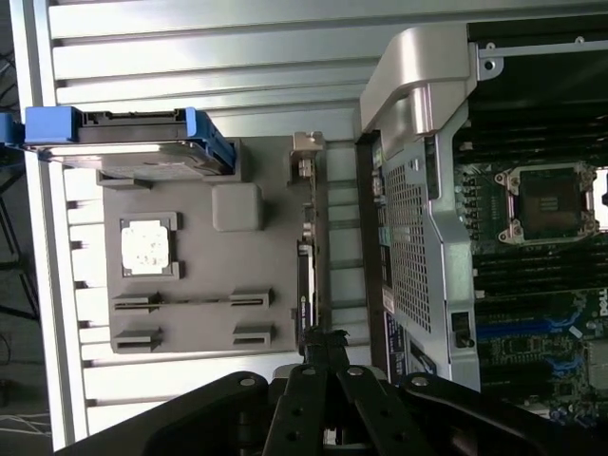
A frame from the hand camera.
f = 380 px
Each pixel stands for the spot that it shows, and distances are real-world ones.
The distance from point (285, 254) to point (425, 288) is 16.2 cm.
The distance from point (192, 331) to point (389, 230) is 21.3 cm.
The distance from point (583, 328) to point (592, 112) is 20.7 cm.
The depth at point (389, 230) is 31.8 cm.
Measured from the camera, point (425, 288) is 23.7 cm away.
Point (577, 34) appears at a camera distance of 20.4 cm.
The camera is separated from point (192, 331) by 36.8 cm.
